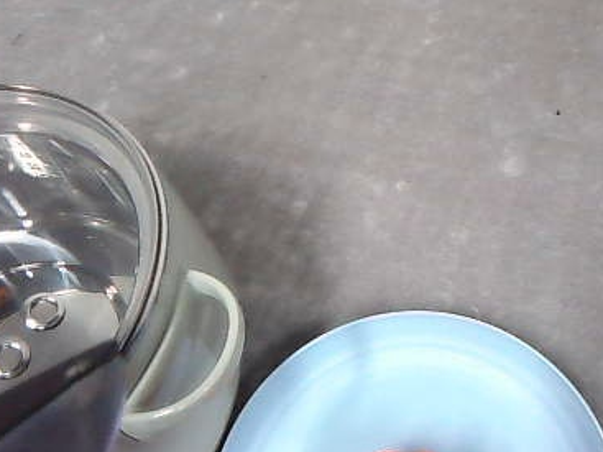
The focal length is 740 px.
Where's the blue plate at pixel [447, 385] relative to the claw, left or right? Answer in JSON.
Answer:
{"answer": "right"}
How far does the hand have to reach forward to get level with the blue plate, in centimeters? Answer in JSON.
Answer:
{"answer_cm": 23.2}
Work out whether, in its camera frame, the gripper shifts up or down to point straight at the blue plate. Answer in JSON.
Answer:
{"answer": "down"}
